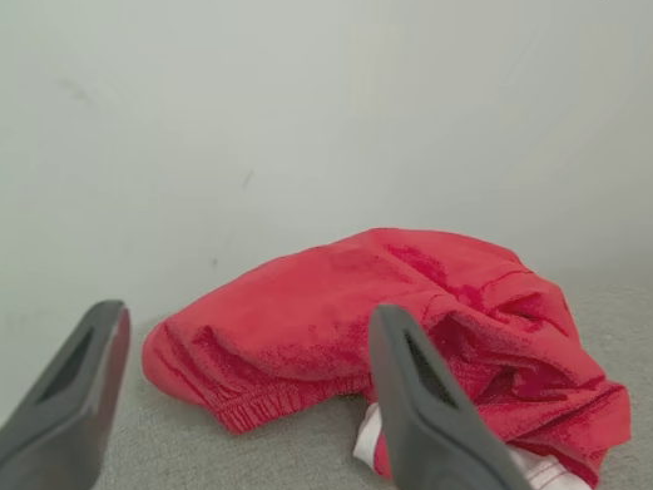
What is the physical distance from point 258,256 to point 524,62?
345 mm

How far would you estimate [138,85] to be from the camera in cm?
54.2

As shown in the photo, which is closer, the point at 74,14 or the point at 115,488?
the point at 115,488

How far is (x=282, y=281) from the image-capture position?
0.290 metres

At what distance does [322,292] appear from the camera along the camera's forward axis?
0.889 feet

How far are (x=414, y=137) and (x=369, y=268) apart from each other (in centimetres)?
40.8

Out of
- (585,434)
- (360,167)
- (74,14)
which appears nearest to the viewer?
(585,434)

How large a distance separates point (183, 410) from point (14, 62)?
36.3 cm

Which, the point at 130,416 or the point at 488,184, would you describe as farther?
the point at 488,184

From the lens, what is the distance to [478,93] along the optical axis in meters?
0.673

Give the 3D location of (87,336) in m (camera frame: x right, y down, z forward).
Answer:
(-0.038, 0.014, 0.092)

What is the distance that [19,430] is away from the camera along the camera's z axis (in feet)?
0.241

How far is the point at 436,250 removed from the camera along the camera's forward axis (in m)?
0.302

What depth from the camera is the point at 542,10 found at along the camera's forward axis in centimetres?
66.0

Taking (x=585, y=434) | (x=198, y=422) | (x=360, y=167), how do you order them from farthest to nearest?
(x=360, y=167)
(x=198, y=422)
(x=585, y=434)

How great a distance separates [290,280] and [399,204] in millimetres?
426

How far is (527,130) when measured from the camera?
71.5 cm

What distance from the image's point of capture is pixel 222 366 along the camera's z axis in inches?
10.41

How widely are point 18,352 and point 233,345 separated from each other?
0.452 m

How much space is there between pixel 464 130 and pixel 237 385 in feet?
1.623

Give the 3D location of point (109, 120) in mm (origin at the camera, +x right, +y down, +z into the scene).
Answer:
(-198, -113, 545)

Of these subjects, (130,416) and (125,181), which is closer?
(130,416)

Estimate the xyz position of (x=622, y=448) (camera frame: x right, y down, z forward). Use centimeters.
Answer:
(12.8, 8.9, 27.7)
